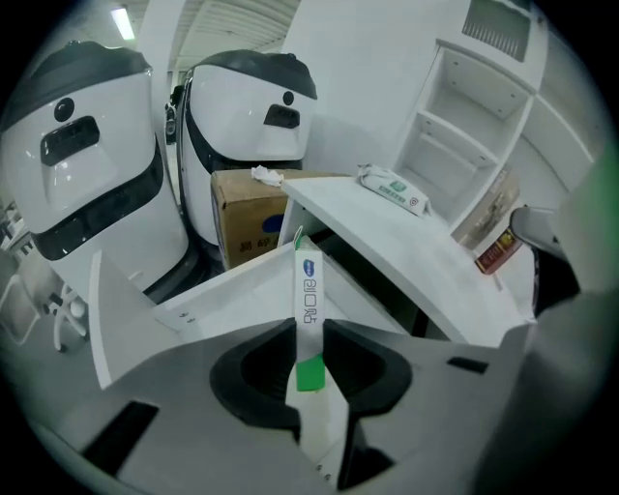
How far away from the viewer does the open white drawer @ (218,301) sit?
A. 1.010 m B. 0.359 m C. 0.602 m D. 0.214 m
D

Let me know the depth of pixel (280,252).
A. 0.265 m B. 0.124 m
A

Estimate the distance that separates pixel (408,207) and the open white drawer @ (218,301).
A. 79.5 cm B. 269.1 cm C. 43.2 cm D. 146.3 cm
C

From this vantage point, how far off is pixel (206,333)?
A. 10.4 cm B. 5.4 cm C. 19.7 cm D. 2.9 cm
C

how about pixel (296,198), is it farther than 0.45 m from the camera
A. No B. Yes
A

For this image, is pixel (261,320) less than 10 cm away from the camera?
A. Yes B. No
B

